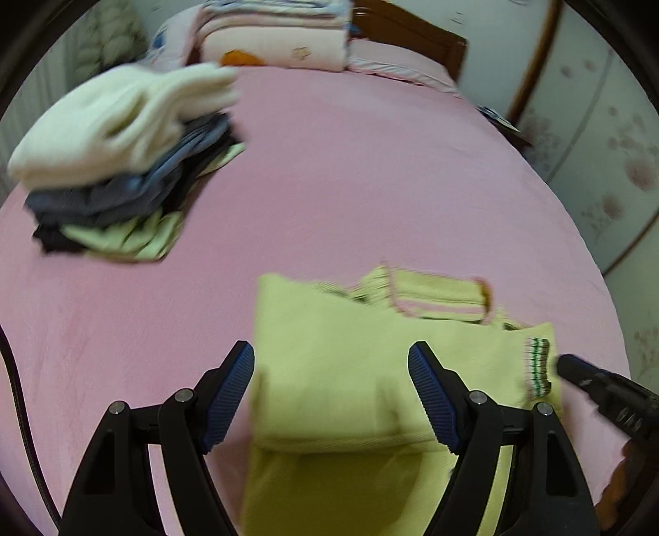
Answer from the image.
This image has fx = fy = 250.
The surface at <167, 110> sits 7.4 in from the camera.
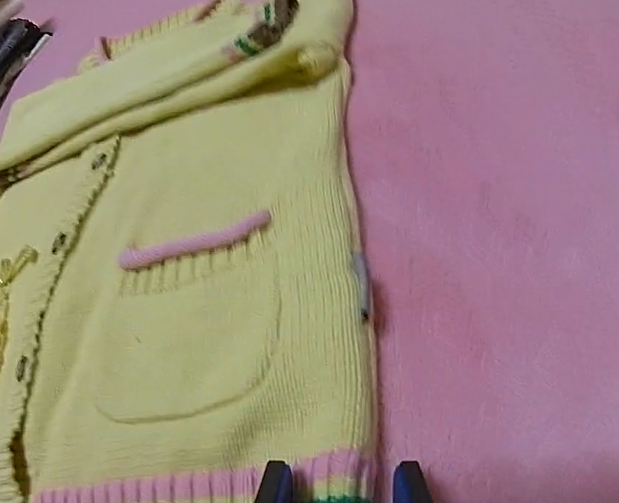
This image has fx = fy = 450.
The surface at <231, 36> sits 10.6 in from the camera.
